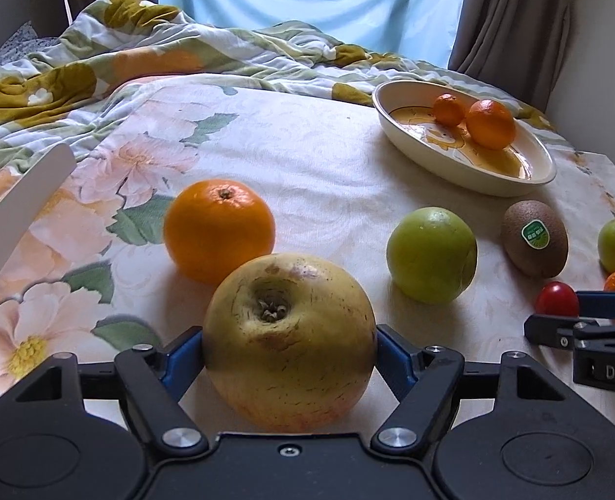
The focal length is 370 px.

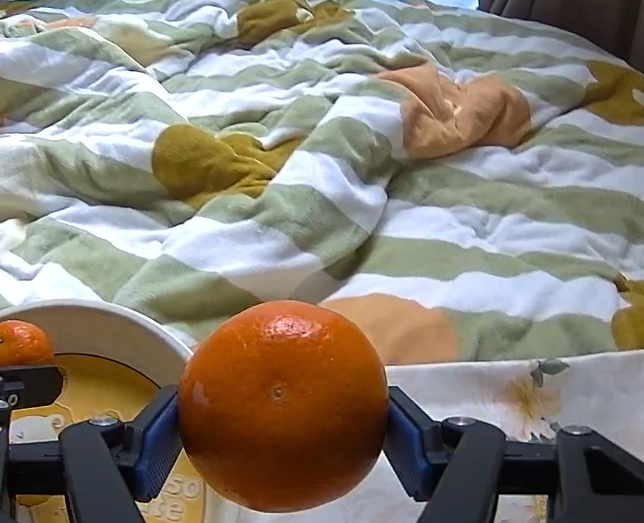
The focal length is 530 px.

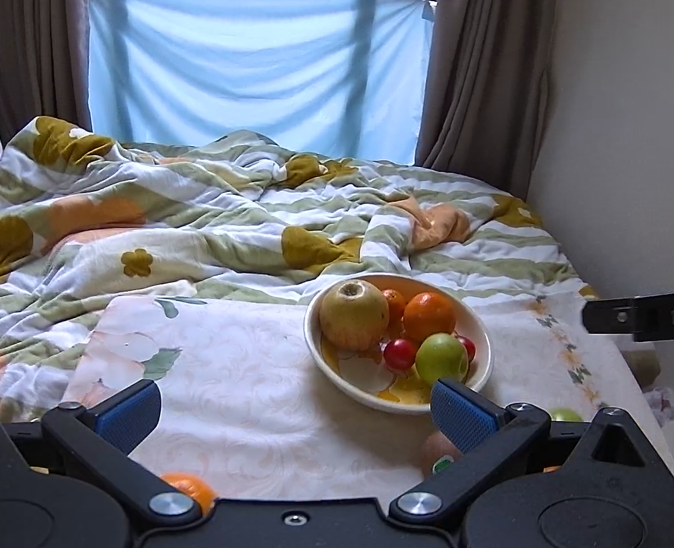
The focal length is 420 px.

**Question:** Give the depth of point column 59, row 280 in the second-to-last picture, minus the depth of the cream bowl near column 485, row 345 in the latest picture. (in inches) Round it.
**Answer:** 4

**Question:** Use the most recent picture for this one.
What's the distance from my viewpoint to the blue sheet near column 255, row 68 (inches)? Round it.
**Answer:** 55

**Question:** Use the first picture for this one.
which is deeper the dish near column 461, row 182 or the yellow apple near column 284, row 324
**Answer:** dish

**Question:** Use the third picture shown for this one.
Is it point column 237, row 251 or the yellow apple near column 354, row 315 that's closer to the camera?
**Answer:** yellow apple near column 354, row 315

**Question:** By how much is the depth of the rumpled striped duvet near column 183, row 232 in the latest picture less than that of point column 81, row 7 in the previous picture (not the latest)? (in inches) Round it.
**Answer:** 8

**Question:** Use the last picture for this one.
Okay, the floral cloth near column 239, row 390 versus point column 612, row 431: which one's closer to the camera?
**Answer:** point column 612, row 431

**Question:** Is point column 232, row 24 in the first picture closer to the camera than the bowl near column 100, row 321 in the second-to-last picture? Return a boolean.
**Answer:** False

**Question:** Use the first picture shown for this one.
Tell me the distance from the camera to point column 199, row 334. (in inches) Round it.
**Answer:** 5

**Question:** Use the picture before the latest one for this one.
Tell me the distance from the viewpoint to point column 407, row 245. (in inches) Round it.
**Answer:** 23

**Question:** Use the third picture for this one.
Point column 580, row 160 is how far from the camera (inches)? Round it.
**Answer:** 45

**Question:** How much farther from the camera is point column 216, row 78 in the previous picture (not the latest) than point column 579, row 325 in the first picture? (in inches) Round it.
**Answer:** 27

